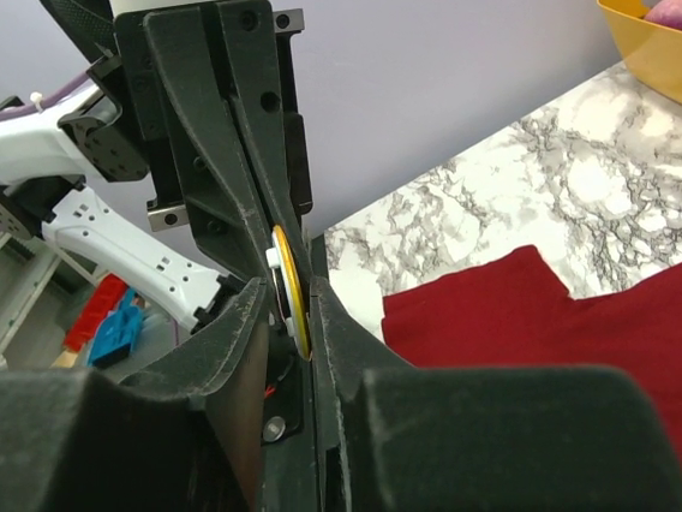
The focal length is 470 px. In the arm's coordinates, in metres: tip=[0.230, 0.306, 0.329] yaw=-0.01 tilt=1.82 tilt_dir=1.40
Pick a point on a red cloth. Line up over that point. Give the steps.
Red cloth: at (503, 313)
Going straight down, the gripper lands at: (289, 288)
Gap right in the picture ≈ 0.053 m
Gap up in the picture ≈ 0.235 m (measured parallel to the ground, though from here the point appears below the landing spot)
Picture right, in the arm's axes = (cos(yaw), sin(yaw)) = (cos(-0.01), sin(-0.01)) = (1.000, -0.010)
Picture up, in the arm's axes = (-sin(yaw), cos(yaw)) = (0.010, 1.000)
Move = gap right × picture right + gap up × picture up = 0.053 × (1.000, -0.010) + 0.235 × (0.010, 1.000) = (0.055, 0.234) m
Target = tip + move = (0.230, 0.306) + (0.055, 0.234) = (0.285, 0.540) m
Length of the move = √(0.055² + 0.234²) = 0.240 m
Lined up before the move (within 0.02 m)? 0.240 ≥ 0.02, so no
